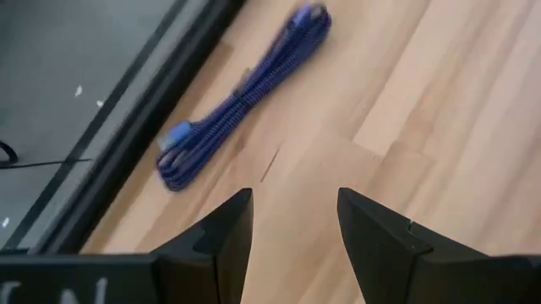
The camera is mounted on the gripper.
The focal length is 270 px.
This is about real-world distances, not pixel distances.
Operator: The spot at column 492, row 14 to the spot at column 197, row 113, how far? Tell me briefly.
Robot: Roughly 21.3 cm.
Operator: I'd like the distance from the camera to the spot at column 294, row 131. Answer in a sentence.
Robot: I'd estimate 18.9 cm.
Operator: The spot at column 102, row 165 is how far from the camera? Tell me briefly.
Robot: 20.3 cm from the camera.
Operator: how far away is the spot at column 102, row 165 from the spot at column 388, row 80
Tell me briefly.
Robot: Best guess: 21.3 cm.
